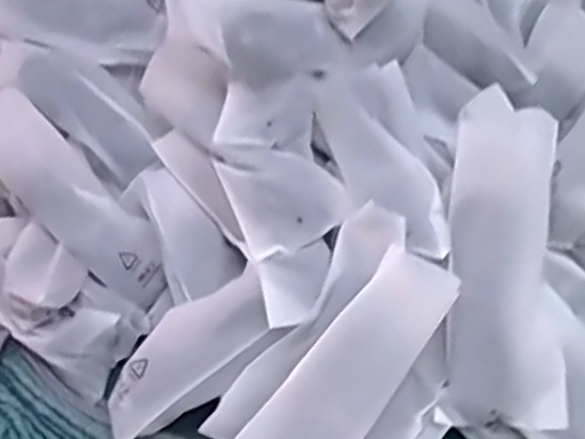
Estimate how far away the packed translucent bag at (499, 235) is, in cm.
38.6
